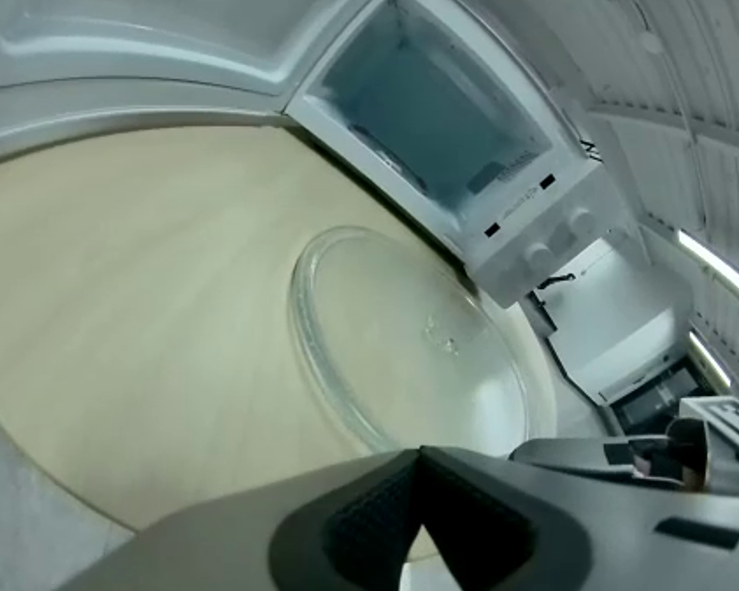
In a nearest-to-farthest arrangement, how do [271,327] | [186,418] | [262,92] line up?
[186,418], [271,327], [262,92]

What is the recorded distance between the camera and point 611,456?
0.321 feet

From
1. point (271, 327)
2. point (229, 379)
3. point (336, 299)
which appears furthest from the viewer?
point (336, 299)

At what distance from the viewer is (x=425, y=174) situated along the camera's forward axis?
51.5cm

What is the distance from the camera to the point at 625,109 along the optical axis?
5.756 ft

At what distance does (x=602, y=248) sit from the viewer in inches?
153.84

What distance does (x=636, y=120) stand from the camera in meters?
1.62

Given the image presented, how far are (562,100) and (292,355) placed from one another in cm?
394.1

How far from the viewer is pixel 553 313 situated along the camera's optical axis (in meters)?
4.36

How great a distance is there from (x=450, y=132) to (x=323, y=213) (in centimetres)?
39.7

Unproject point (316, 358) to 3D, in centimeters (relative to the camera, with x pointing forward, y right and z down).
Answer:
(14.9, -3.0, 3.5)

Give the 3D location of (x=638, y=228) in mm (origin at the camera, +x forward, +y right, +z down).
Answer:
(2882, 4164, -1187)

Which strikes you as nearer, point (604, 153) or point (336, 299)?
point (336, 299)

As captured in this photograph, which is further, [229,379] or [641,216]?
[641,216]

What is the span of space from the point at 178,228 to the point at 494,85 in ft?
1.24

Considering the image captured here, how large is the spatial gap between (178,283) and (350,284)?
116mm

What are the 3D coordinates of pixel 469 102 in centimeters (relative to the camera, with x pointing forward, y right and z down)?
(43.8, 17.9, -38.4)

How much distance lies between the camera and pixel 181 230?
135mm

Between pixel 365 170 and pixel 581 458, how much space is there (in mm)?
369

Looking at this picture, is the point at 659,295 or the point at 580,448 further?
the point at 659,295

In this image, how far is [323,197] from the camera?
27.0cm

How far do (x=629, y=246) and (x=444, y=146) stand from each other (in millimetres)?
5470

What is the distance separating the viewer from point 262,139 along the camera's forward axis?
27.1 cm
